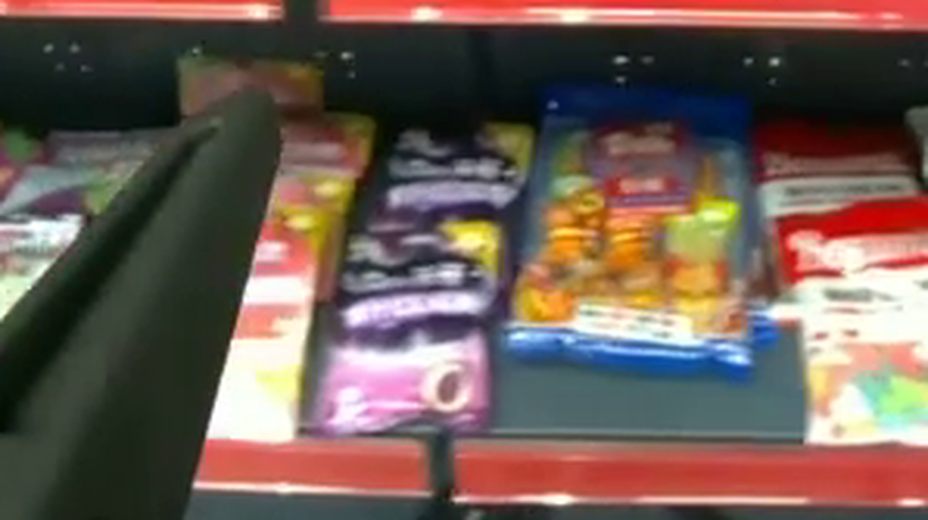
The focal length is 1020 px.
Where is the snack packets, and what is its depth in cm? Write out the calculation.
Location: (636, 263)
Edges: (526, 216), (758, 242)
Apparent span = √((758 - 526)² + (242 - 216)²) = 233 px
Real span ≈ 16.5 cm
Distance = focal length × real span / apparent span = 1020 × 16.5 / 233 = 72.2 cm
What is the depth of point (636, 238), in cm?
71.3
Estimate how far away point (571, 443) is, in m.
0.649
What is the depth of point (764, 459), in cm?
65.0
